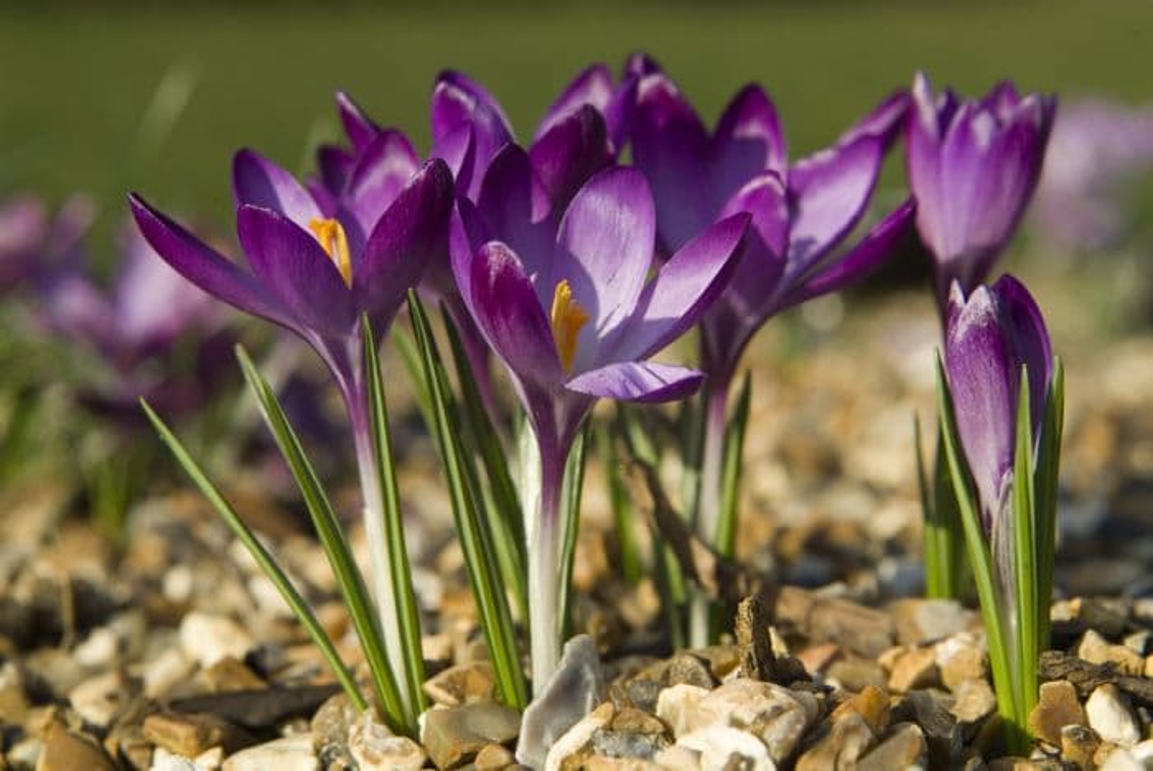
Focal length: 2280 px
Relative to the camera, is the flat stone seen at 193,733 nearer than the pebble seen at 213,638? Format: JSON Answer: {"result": true}
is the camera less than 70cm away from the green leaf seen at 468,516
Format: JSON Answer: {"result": true}
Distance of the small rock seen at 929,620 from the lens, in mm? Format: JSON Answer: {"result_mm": 524}
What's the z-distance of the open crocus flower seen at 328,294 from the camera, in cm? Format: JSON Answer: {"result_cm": 44.3}
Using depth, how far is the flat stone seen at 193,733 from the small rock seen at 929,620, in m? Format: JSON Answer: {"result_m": 0.168}
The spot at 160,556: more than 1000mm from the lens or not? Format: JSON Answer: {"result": false}
